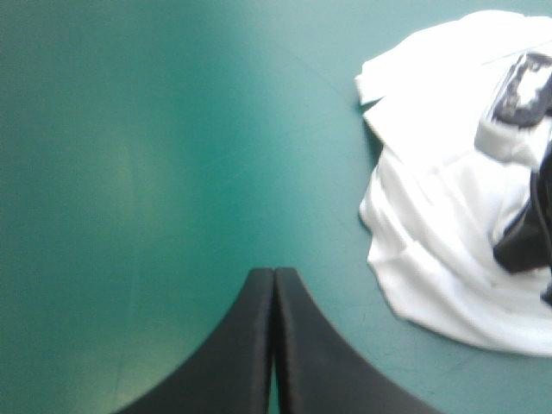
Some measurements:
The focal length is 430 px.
**Question:** Determine whether the spot at pixel (x=391, y=303) or the spot at pixel (x=242, y=27) is closer to the camera.
**Answer:** spot at pixel (x=391, y=303)

**Question:** Distance of the spot at pixel (x=24, y=211) from the lens? In inches, please.
**Answer:** 17

**Question:** Which is the more faraway one, the spot at pixel (x=15, y=107) or the spot at pixel (x=310, y=205)?
**Answer:** spot at pixel (x=15, y=107)

**Question:** What's the z-distance of the spot at pixel (x=221, y=365) from the camera? In inches, please.
**Answer:** 3

**Question:** At what distance from the camera does the spot at pixel (x=442, y=59) appear? In inches, please.
**Answer:** 18

**Question:** Could you work out the distance between the spot at pixel (x=310, y=205) and the spot at pixel (x=391, y=303)? In inches, please.
**Answer:** 4

